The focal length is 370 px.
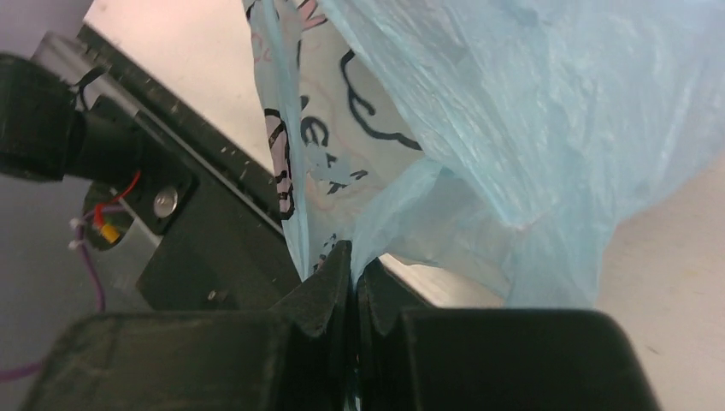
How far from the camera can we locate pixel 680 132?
19.1 centimetres

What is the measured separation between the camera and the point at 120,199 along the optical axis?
0.381m

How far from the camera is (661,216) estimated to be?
0.671 feet

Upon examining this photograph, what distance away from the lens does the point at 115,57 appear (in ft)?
1.474

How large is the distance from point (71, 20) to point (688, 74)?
2.262 feet

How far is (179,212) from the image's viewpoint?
13.87 inches

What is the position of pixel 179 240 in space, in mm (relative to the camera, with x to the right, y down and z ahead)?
(-168, 33, 346)

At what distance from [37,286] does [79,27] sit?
34.2 cm

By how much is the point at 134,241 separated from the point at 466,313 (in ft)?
1.356

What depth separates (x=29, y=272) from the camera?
1.426 feet

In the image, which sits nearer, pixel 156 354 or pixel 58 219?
pixel 156 354

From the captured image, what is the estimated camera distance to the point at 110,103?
0.422 meters

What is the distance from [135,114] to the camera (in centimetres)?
40.7

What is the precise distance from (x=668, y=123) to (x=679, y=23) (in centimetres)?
5.8

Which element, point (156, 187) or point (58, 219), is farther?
point (58, 219)

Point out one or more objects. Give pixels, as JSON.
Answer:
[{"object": "bag", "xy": [513, 111]}]

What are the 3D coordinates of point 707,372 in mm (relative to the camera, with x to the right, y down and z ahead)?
(176, 84, 186)

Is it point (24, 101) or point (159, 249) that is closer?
point (24, 101)
